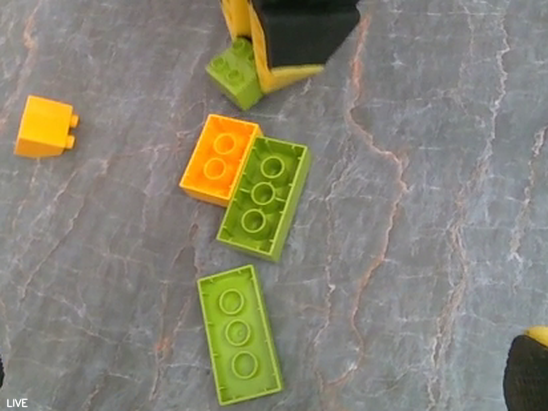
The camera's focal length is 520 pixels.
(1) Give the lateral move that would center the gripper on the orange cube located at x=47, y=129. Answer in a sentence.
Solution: The side-to-side move that centers the gripper on the orange cube located at x=47, y=129 is 5.3 inches to the left.
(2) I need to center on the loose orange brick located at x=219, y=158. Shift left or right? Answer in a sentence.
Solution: To reach the loose orange brick located at x=219, y=158, the hand has to go left.
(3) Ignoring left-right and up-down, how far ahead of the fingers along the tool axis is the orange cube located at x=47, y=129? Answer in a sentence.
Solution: The along-axis distance from the fingertips to the orange cube located at x=47, y=129 works out to 9.6 inches.
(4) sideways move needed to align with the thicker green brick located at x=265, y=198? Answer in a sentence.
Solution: The off-center distance of the thicker green brick located at x=265, y=198 from the gripper centerline is 0.3 inches to the right.
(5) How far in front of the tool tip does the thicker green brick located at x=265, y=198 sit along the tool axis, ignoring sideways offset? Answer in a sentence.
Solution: In the pointing direction, the distance still to close between the jaws and the thicker green brick located at x=265, y=198 is 7.3 inches.
